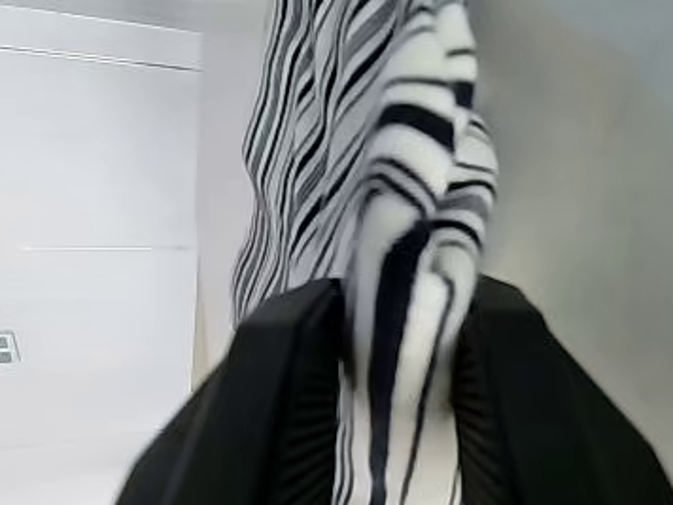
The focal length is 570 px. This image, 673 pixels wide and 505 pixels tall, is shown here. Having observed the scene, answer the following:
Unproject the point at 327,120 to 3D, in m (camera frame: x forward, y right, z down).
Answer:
(0.187, -0.003, -0.043)

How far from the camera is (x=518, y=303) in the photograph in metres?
0.072

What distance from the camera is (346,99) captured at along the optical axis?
171 mm

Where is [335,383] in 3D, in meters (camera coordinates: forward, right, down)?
(0.076, 0.000, 0.018)

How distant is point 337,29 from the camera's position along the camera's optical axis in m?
0.184

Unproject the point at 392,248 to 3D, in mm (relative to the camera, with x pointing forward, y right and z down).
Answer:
(77, 8, 0)

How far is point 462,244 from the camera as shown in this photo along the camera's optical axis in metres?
0.076

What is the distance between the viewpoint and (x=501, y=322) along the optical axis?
68mm

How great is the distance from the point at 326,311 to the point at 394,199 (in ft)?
0.061

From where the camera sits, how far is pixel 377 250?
7.8 cm

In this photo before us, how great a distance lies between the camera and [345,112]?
6.76 inches

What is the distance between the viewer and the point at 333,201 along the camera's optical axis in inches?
6.71

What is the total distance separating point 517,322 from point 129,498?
0.155 feet

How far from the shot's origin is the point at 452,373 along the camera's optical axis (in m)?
0.076

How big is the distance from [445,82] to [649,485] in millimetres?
61
